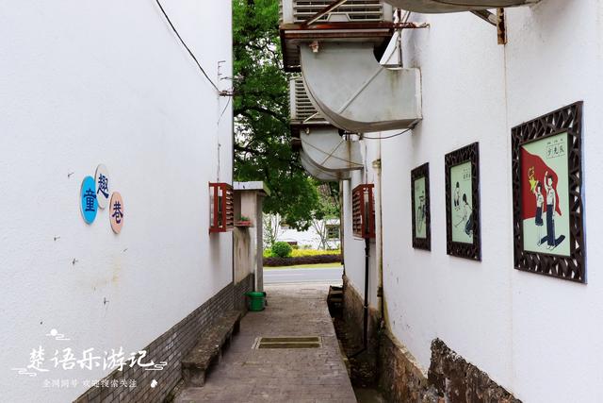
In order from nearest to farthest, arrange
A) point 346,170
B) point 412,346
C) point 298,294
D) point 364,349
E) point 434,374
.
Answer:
point 434,374, point 412,346, point 364,349, point 346,170, point 298,294

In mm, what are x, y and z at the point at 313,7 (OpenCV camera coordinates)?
(126, -2078, 5652)

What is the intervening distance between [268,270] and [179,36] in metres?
20.1

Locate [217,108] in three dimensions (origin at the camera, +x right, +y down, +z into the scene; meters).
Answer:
(-1.64, -1.81, 10.27)

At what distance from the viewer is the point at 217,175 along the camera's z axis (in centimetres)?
1018

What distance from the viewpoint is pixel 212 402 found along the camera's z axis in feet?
19.6

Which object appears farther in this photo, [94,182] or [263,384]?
[263,384]

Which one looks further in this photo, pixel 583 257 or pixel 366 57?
pixel 366 57

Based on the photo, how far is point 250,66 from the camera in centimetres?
1630

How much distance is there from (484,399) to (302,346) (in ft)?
17.0

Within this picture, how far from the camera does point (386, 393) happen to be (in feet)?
25.5

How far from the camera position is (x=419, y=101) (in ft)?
19.8

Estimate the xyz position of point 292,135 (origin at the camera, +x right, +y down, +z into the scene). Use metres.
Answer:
(-0.21, -1.53, 12.25)

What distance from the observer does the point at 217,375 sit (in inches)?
280

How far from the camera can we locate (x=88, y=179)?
155 inches

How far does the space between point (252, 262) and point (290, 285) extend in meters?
6.07

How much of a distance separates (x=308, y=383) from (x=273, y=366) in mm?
992

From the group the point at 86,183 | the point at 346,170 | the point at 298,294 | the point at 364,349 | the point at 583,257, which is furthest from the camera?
the point at 298,294

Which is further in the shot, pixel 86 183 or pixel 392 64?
pixel 392 64

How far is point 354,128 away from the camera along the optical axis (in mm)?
6090

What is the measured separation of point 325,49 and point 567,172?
3.62 meters

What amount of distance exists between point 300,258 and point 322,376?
21.3m

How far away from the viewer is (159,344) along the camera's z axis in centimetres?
575
